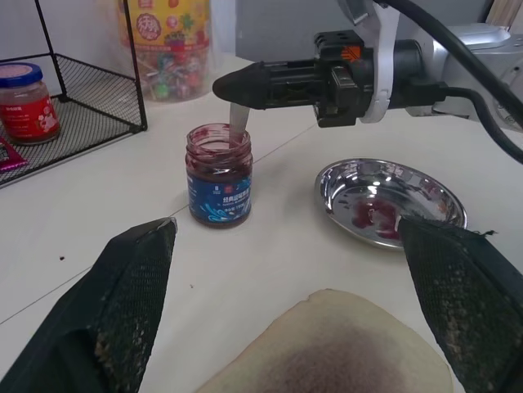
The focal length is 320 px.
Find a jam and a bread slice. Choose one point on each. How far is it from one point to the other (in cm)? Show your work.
Jam: at (218, 159), depth ~ 25.3 cm
Bread slice: at (335, 344), depth ~ 19.9 cm
Difference across the image ~ 14.5 cm
Depth difference = 25.3 - 19.9 = 5.4 cm
Straight-line distance = sqrt(difference across the image**2 + depth difference**2) = sqrt(14.5**2 + 5.4**2) = 15.5 cm
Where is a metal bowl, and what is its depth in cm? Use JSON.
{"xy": [365, 194], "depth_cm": 34.3}
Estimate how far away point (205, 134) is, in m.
0.276
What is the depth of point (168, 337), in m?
0.207
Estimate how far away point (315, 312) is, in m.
0.218
